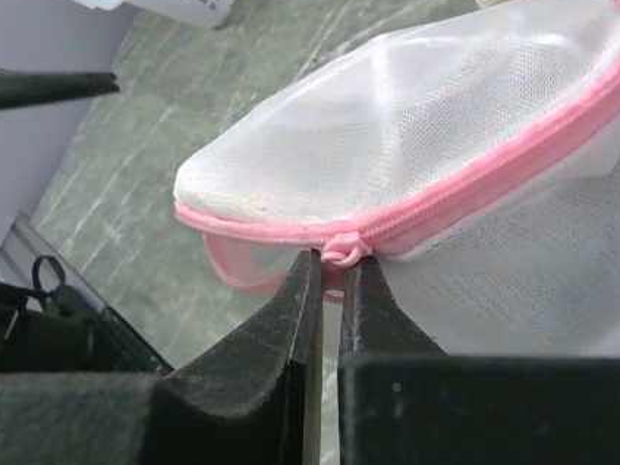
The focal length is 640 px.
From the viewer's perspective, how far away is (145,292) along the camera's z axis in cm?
53.9

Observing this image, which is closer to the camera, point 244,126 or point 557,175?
point 557,175

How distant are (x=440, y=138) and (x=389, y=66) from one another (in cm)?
3.4

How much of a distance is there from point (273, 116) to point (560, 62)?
0.080 metres

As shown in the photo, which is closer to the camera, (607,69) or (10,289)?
(607,69)

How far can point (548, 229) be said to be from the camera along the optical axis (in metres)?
0.151

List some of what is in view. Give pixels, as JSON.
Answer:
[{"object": "white mesh laundry bag", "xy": [496, 178]}]

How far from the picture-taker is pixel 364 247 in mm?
135

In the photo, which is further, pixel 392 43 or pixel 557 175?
pixel 392 43

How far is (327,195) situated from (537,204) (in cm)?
5.0

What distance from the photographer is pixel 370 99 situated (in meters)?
0.166

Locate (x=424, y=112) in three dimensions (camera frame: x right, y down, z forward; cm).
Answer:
(2.9, -3.0, 15.5)

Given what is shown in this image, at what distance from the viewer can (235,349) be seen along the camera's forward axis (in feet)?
0.296

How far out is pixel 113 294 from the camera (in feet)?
1.880

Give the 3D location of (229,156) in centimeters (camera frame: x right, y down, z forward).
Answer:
(-2.2, -2.2, 17.9)

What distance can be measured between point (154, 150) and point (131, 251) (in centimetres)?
10.1

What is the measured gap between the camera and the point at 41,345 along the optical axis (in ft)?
1.652

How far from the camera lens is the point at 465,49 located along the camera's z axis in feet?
0.542
